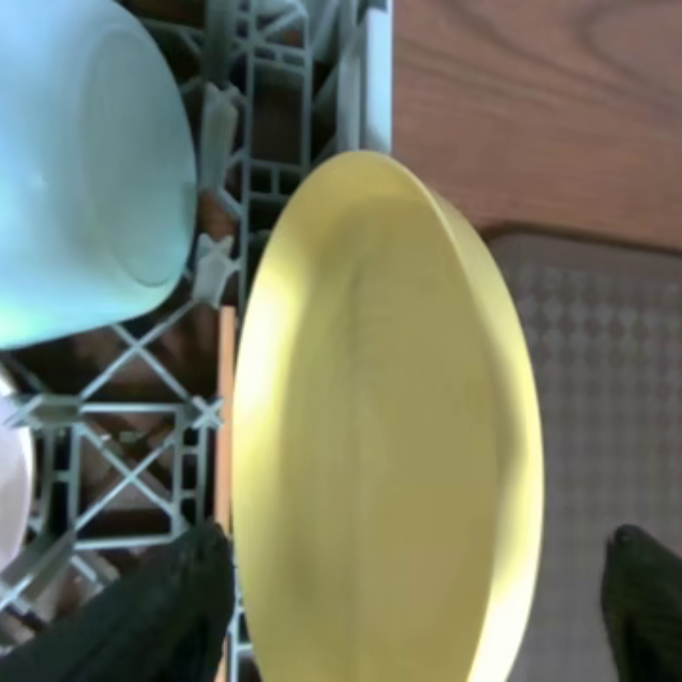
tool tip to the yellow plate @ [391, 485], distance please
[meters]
The distance separating the yellow plate from the fingertips is 0.100 metres.

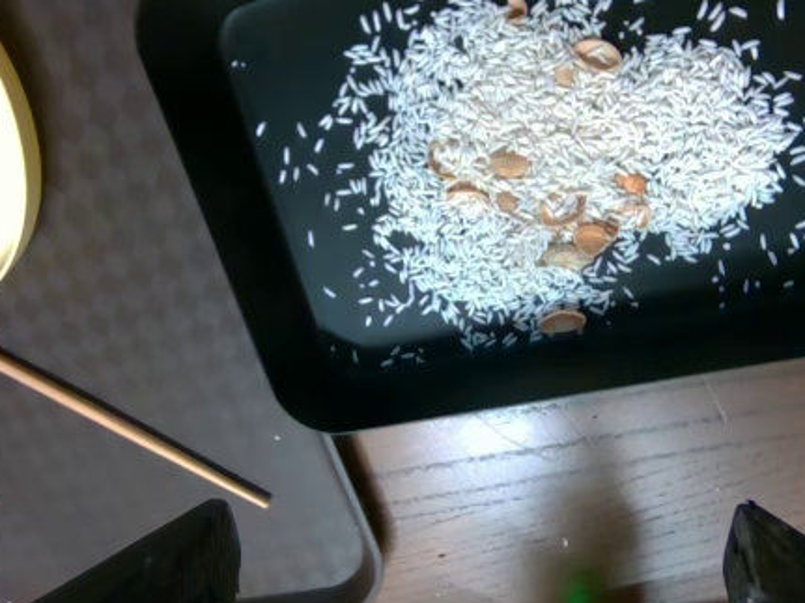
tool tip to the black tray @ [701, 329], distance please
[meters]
The distance separating the black tray @ [701, 329] from the fingertips is 0.195 metres.

